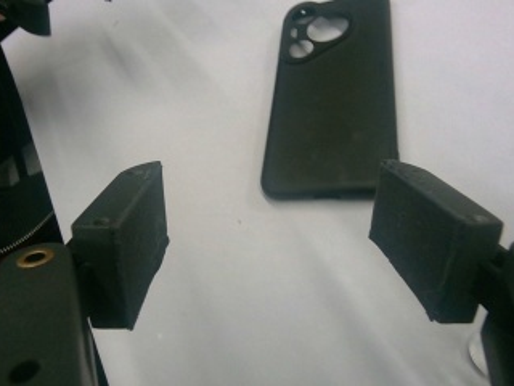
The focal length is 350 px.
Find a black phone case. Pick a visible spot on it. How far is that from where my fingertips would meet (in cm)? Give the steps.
Where the fingertips would meet: at (272, 213), depth ≈ 11.2 cm
Black phone case: at (331, 137), depth ≈ 20.7 cm
Ahead = object depth - fingertip depth = 20.7 - 11.2 = 9.5 cm
Right of the fingertips ≈ 4.3 cm
Down from the fingertips ≈ -3.9 cm
Distance = √(ahead² + right² + down²) = √(9.5² + 4.3² + (-3.9)²) = 11.1 cm
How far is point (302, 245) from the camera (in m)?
0.192
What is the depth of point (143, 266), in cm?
8.6
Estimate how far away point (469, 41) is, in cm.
21.5
